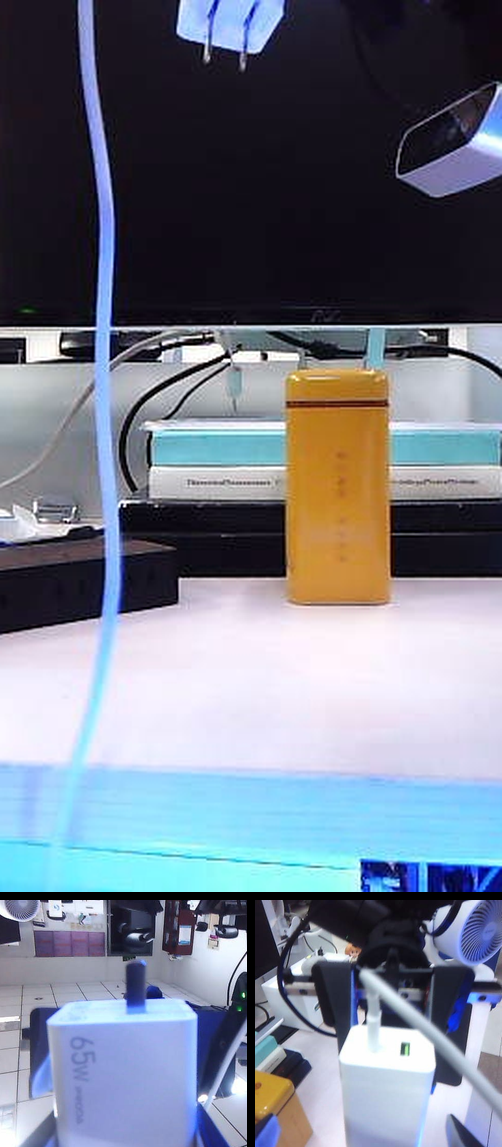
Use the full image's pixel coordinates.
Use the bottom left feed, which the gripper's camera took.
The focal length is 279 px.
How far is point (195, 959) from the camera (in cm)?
587.7
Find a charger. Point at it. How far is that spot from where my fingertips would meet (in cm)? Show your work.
Where the fingertips would meet: at (131, 1109), depth ≈ 9.6 cm
Charger: at (122, 1069), depth ≈ 7.8 cm
Ahead = object depth - fingertip depth = 7.8 - 9.6 = -1.8 cm
Right of the fingertips ≈ -0.1 cm
Down from the fingertips ≈ -1.8 cm
Distance = √(ahead² + right² + down²) = √((-1.8)² + (-0.1)² + (-1.8)²) = 2.5 cm
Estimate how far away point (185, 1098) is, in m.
0.082
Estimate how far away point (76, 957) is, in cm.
585.4
